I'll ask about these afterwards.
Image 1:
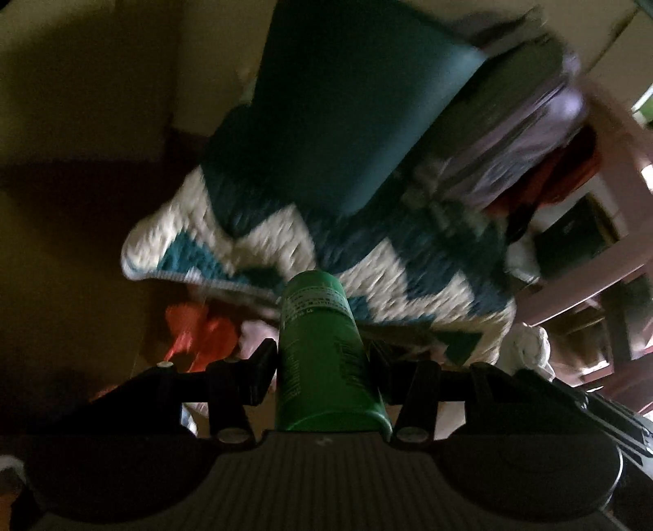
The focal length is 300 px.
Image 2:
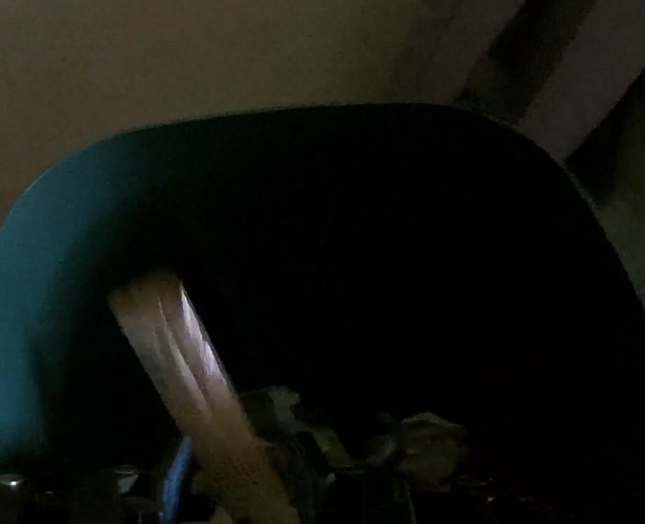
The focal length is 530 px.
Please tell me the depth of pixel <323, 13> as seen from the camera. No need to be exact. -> 43 cm
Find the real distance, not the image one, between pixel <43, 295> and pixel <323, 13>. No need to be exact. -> 35 cm
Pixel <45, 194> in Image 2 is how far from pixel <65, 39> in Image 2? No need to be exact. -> 26 cm
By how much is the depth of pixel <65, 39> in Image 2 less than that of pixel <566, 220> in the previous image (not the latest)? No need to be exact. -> 37 cm
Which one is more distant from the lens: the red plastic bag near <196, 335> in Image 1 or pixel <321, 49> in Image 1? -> the red plastic bag near <196, 335> in Image 1
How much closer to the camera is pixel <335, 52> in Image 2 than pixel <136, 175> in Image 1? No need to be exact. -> 30 cm
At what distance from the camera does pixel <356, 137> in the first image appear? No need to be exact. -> 30 cm
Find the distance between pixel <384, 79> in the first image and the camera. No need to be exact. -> 24 cm
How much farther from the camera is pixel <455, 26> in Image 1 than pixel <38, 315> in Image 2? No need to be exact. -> 21 cm
